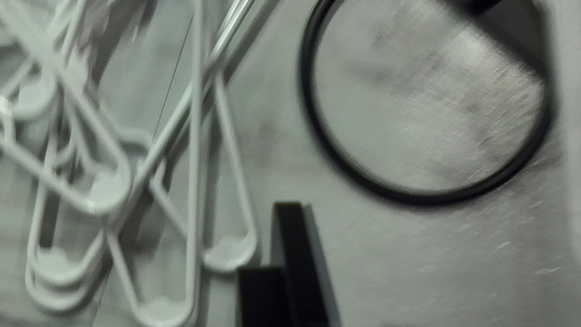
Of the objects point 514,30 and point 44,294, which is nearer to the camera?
point 44,294

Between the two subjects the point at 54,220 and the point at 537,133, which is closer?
the point at 54,220

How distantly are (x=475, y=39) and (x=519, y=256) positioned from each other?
0.477 ft

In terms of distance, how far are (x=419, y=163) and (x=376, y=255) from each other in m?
0.067

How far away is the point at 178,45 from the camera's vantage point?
48.7 cm

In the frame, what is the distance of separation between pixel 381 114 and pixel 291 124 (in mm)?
60

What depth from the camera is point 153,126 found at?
48.1cm

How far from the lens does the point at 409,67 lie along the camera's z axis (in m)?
0.518

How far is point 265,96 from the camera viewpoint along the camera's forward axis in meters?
0.498

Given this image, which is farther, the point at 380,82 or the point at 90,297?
the point at 380,82

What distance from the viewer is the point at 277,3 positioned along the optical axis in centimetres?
50.6

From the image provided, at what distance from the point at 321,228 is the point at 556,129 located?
0.171 metres

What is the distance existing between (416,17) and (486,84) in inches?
2.51

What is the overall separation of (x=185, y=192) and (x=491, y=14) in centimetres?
23.1

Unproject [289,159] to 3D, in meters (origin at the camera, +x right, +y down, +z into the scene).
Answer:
(-0.001, -0.002, 0.496)

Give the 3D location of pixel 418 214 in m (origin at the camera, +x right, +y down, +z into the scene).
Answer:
(0.082, 0.034, 0.508)

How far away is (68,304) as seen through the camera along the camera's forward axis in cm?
45.6

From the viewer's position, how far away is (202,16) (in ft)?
1.592

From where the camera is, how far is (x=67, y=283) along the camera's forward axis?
0.457 metres

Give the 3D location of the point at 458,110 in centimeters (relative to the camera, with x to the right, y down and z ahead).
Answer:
(10.9, -3.3, 52.1)

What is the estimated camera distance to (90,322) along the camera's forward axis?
18.07 inches
